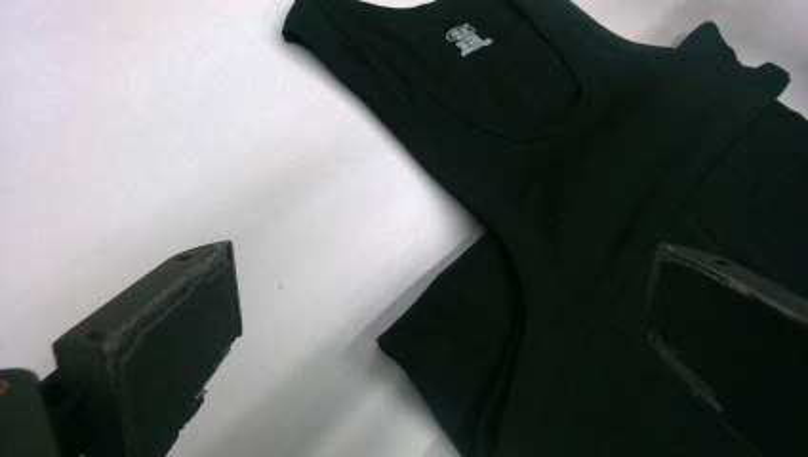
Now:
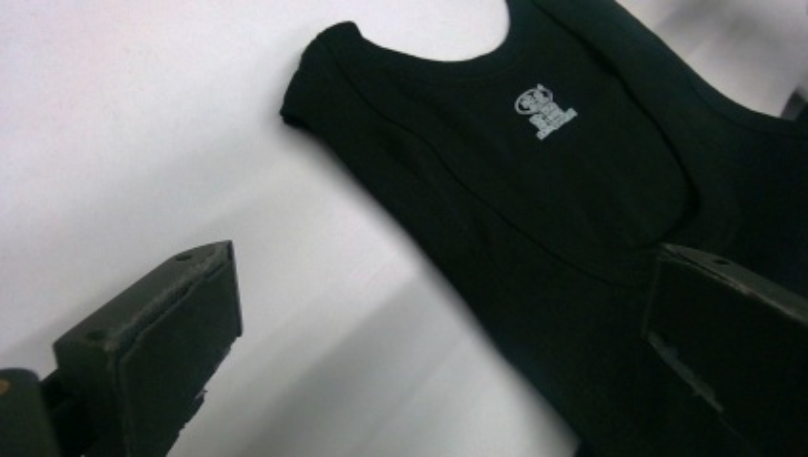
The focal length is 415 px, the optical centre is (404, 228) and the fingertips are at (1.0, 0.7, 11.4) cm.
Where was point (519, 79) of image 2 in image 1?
[451, 19]
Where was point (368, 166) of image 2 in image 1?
[339, 63]
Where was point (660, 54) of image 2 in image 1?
[562, 4]
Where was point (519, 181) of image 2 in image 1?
[444, 79]
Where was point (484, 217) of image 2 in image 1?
[417, 97]
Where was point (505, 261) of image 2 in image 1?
[431, 121]
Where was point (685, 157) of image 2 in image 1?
[573, 68]
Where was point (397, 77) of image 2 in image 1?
[361, 15]
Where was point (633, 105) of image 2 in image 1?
[538, 37]
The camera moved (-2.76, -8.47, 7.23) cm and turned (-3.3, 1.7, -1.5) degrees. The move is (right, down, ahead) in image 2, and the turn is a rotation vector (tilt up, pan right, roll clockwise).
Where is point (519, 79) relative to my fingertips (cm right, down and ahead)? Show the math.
In image 1: (451, 19)
Lens distortion: small
Without the rotation = (451, 19) rotated by (3.3, -1.7, 1.5) degrees = (446, -10)
Disparity in y = -10 − 79 = -89 px
Pixels from centre = -10 − 228 = -238 px
Depth = (focal length × move down − pixels from centre × move ahead) / disparity = (415 × (-8.47) − (-238) × 7.23) / (-89) = (-3515.05 − (-1720.74)) / (-89) = -1794.31 / (-89) = 20.2 cm
Right of the camera = (x − centre x) × depth / focal length = (519 − 404) × 20.2 / 415 = 5.6 cm
Down from the camera = (y − centre y) × depth / focal length = (79 − 228) × 20.2 / 415 = -7.3 cm
From the fingertips = (right, down, depth) − fingertips = (5.6, -7.3, 20.2) − (1.0, 0.7, 11.4) = (4.6, -8.0, 8.8) cm
Would closing now pinch that exact spot? no
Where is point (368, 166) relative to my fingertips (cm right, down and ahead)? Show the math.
In image 1: (339, 63)
Lens distortion: small
Without the rotation = (339, 63) rotated by (3.3, -1.7, 1.5) degrees = (329, 32)
Disparity in y = 32 − 166 = -134 px
Pixels from centre = 32 − 228 = -196 px
Depth = (focal length × move down − pixels from centre × move ahead) / disparity = (415 × (-8.47) − (-196) × 7.23) / (-134) = (-3515.05 − (-1417.08)) / (-134) = -2097.97 / (-134) = 15.7 cm
Right of the camera = (x − centre x) × depth / focal length = (368 − 404) × 15.7 / 415 = -1.4 cm
Down from the camera = (y − centre y) × depth / focal length = (166 − 228) × 15.7 / 415 = -2.3 cm
From the fingertips = (right, down, depth) − fingertips = (-1.4, -2.3, 15.7) − (1.0, 0.7, 11.4) = (-2.4, -3.0, 4.3) cm
Would closing now pinch that exact spot? no
